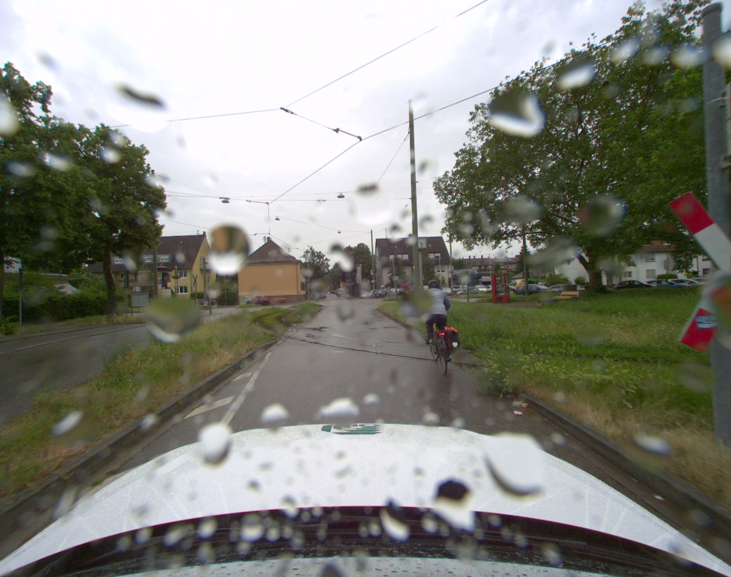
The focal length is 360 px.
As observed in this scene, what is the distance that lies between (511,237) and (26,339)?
33588mm

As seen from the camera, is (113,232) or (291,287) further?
(291,287)

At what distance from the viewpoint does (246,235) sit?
76.6 feet

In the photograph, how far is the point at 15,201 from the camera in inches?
547

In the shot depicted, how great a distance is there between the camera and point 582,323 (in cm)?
957

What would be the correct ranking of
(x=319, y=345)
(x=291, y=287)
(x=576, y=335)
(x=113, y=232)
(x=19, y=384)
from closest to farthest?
(x=19, y=384) < (x=576, y=335) < (x=319, y=345) < (x=113, y=232) < (x=291, y=287)

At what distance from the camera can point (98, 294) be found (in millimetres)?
27799

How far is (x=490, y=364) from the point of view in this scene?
5647mm

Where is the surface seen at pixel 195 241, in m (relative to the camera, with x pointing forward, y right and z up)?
(66.41, -32.36, 8.74)

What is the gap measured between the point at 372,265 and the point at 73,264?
197 feet

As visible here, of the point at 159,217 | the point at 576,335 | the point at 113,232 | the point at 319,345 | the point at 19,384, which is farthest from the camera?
the point at 159,217

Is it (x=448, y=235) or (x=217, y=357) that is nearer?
(x=217, y=357)

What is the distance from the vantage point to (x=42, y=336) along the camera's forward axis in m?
2.14

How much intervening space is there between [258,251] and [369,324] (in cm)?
4939

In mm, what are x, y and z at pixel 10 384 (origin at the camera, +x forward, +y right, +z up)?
(2067, -2157, -577)

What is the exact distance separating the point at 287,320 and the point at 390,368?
44.7 ft

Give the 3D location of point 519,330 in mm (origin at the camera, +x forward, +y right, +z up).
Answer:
(8814, 3641, -997)

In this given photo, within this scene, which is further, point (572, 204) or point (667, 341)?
point (572, 204)

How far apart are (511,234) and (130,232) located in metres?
28.3

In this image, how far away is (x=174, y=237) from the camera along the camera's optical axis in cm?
6718

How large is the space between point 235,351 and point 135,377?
7.90 ft

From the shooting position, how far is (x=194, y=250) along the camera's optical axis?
2548 inches

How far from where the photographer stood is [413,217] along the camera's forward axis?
19.5m
